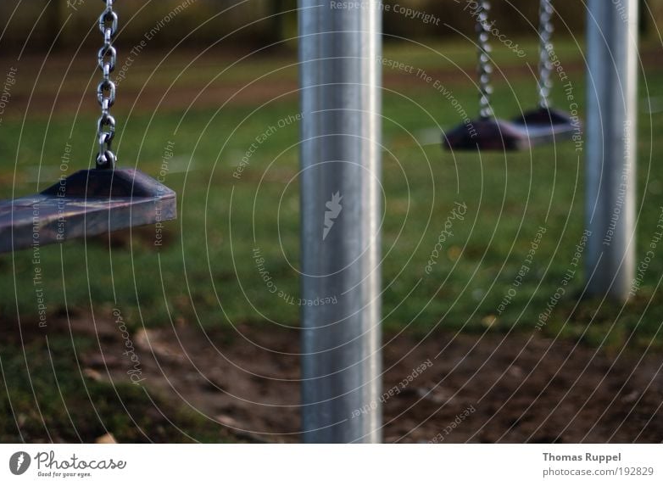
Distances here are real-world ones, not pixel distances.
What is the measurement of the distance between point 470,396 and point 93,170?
1907 mm

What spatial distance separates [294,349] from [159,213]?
6.78 feet

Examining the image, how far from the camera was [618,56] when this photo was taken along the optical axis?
4581mm

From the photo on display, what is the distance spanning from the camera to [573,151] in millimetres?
9077

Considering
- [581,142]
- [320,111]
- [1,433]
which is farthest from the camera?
[581,142]

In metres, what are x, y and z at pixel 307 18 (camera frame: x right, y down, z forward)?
(-0.06, -0.57, 2.47)

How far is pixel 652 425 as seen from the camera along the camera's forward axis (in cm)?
344

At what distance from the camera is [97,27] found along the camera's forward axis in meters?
19.3

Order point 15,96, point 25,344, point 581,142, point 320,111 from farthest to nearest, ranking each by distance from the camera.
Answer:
point 15,96
point 581,142
point 25,344
point 320,111

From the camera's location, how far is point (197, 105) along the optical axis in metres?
13.3

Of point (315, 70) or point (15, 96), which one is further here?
point (15, 96)

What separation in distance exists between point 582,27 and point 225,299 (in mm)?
20248

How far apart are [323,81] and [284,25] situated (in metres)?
17.8

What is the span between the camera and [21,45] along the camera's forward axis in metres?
18.3

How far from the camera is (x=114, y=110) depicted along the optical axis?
514 inches

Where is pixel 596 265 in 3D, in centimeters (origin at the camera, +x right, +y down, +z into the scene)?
(131, 12, 474)

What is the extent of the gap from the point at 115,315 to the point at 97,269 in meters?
1.01

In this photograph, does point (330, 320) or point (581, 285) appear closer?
point (330, 320)

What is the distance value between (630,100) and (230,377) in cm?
235

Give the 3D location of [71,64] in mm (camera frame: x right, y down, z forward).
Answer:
(-4687, -3165, 17261)

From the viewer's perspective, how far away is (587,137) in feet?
15.7

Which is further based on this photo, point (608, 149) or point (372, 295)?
point (608, 149)

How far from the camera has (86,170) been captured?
256cm
